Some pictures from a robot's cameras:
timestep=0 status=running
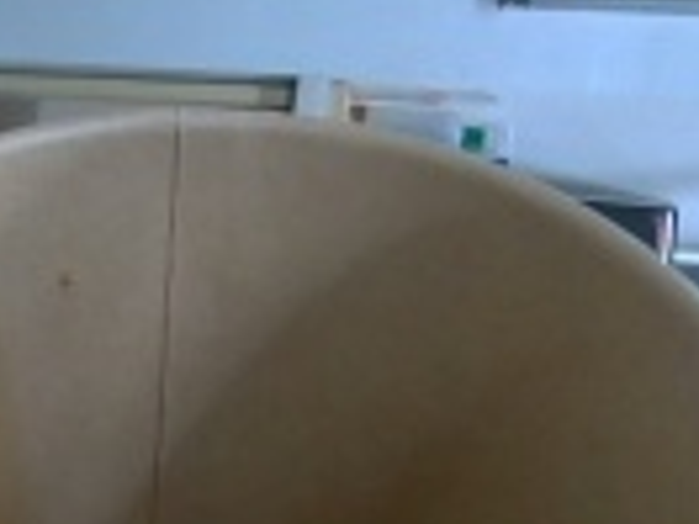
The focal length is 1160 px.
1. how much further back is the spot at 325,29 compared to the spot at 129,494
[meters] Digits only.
1.42
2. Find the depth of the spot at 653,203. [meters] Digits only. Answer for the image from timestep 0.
1.86
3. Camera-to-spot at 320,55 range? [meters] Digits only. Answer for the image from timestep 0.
1.53
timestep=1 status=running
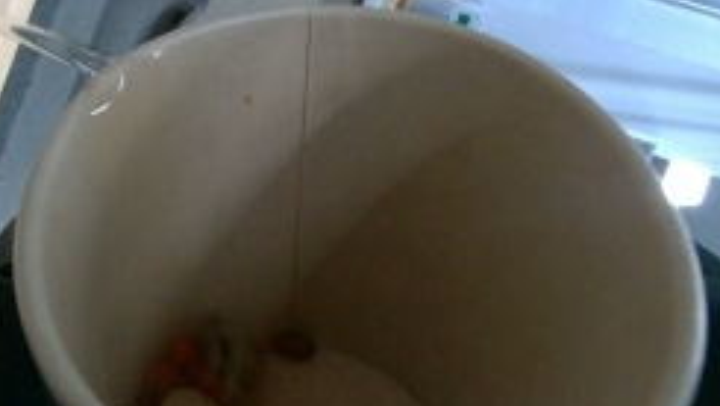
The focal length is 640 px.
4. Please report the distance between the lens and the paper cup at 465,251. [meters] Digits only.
0.12
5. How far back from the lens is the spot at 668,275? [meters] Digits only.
0.08
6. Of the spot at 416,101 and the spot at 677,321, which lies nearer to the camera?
spot at 677,321
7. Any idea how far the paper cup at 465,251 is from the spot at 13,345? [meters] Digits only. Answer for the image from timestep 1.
0.07
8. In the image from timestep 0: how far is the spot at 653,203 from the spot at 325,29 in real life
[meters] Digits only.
0.61
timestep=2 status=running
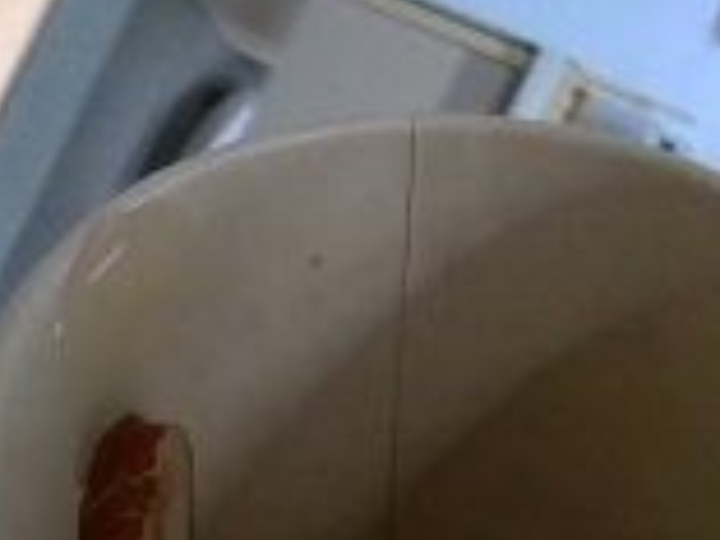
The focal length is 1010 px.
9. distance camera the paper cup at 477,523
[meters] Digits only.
0.14
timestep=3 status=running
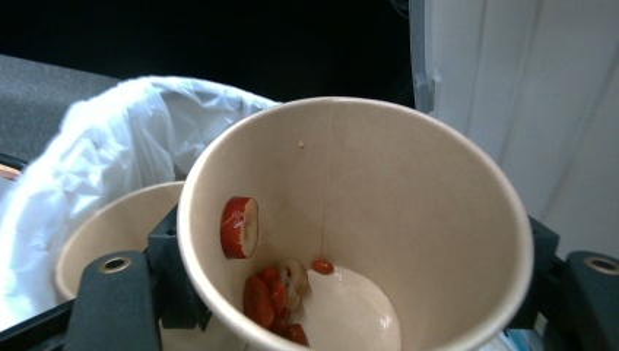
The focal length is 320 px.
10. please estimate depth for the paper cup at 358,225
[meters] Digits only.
0.13
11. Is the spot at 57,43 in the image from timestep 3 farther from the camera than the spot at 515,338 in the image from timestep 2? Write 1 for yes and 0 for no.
1
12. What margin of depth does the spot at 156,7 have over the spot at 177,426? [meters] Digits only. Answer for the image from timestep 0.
1.45
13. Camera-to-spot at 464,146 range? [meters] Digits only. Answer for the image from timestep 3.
0.09
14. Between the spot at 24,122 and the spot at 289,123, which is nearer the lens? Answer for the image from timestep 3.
spot at 289,123
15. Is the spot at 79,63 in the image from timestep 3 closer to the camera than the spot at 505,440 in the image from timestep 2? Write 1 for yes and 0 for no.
0
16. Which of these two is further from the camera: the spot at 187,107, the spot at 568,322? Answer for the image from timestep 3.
spot at 187,107
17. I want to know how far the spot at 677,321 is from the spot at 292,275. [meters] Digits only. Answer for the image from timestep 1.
0.08
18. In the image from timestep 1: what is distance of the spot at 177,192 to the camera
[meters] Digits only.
0.10
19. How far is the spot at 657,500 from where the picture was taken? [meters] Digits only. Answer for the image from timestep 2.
0.11
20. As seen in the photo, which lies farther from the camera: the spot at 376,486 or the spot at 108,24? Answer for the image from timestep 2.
spot at 108,24
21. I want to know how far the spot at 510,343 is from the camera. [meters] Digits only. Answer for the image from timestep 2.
0.12
